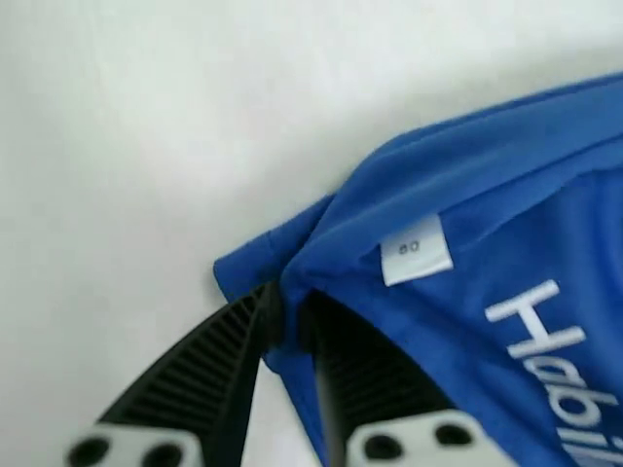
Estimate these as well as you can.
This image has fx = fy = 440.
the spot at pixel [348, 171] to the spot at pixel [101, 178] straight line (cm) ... 8.2
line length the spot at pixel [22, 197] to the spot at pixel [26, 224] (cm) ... 0.9
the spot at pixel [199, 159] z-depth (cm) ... 14.2
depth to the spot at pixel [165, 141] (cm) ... 14.2
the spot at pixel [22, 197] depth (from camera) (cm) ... 15.0
